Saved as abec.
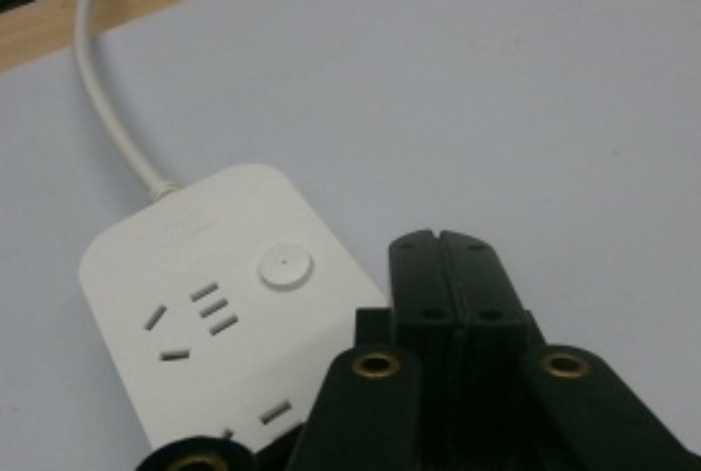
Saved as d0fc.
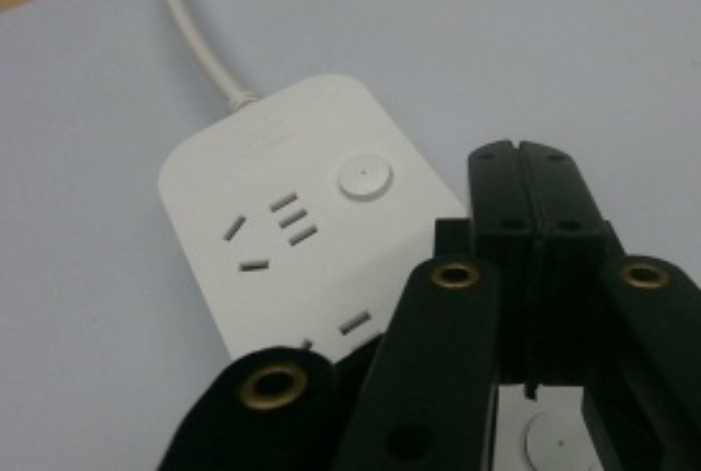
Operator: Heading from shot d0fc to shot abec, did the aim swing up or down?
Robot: up
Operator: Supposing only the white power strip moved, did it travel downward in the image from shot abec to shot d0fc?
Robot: no
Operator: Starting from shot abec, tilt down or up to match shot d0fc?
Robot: down
